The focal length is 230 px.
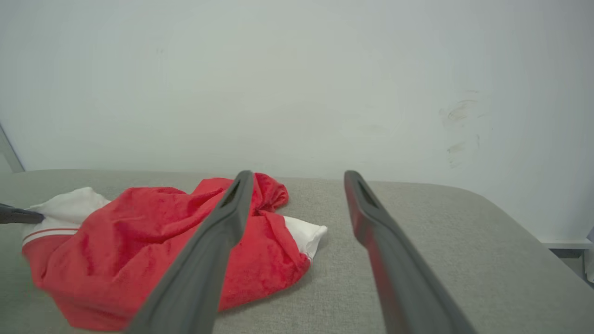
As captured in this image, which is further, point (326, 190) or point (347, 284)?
point (326, 190)

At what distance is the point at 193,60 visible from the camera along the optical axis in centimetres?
55.0

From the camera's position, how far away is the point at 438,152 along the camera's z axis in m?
0.586

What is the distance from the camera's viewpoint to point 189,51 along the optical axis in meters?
0.542

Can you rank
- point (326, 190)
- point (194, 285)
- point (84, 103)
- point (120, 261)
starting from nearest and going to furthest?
point (194, 285) < point (120, 261) < point (326, 190) < point (84, 103)

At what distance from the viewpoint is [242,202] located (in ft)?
0.298

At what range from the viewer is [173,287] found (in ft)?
0.191

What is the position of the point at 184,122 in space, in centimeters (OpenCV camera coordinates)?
(-30.4, -11.8, 61.6)

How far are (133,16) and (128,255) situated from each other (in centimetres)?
58.3

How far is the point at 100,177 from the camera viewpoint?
465mm

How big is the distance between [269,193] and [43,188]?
1.533 ft

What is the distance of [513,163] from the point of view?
58.0 cm

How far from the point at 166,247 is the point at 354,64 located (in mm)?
511

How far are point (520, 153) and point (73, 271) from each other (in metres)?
0.884

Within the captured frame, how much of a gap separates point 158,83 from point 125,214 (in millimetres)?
453

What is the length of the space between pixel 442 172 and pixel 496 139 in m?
0.150

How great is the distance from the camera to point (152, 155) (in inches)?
26.33

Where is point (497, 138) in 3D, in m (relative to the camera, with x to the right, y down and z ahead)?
(0.515, -0.069, 0.557)

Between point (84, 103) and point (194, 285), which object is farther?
point (84, 103)

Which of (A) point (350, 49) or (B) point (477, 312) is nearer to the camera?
(B) point (477, 312)

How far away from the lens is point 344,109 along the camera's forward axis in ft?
1.852

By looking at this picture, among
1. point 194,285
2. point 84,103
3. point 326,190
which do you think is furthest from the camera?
point 84,103

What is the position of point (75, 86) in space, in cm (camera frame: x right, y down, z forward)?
(-61.8, -22.0, 60.4)
